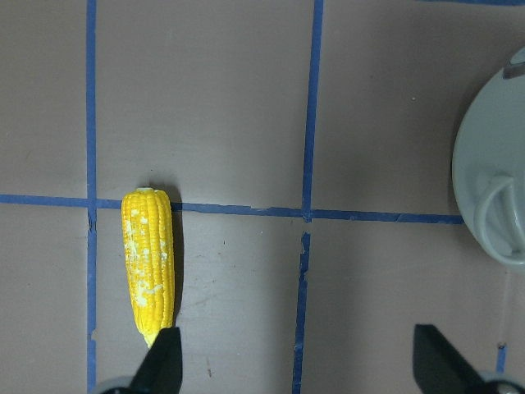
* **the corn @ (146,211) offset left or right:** 13.2 cm to the left
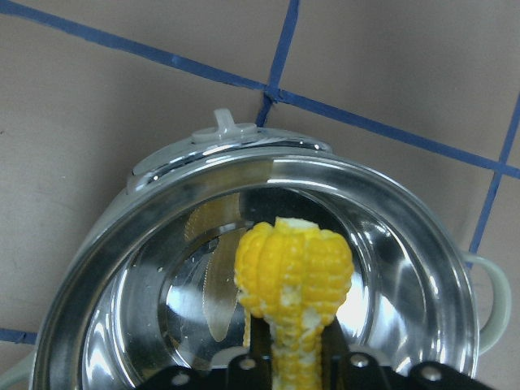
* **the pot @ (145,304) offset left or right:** 9.7 cm to the left
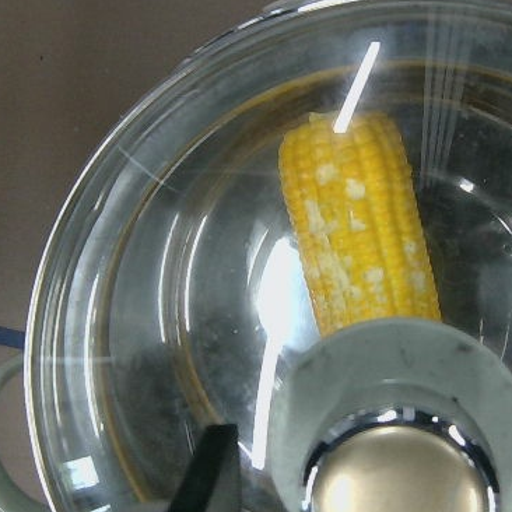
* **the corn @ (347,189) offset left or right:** 1.1 cm to the left
